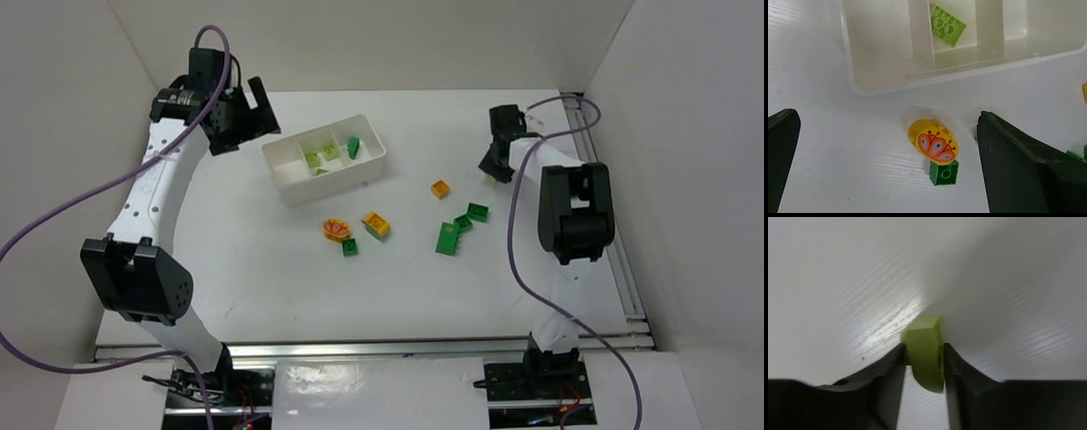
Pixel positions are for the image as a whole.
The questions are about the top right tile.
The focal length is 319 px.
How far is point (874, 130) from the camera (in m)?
0.40
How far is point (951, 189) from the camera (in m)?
0.45
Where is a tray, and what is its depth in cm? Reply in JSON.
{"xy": [880, 84], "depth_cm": 30.3}
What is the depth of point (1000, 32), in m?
0.36
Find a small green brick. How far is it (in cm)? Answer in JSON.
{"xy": [944, 172], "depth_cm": 42.5}
